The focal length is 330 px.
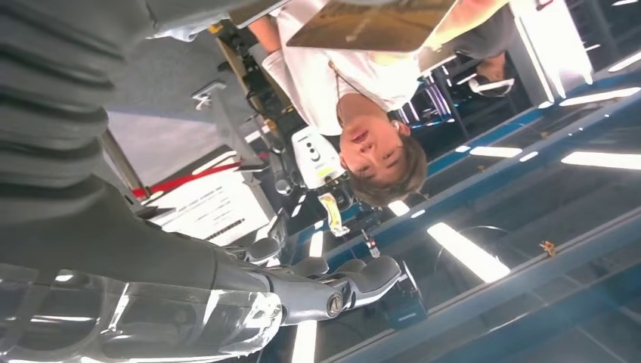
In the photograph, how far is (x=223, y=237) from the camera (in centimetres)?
824.8
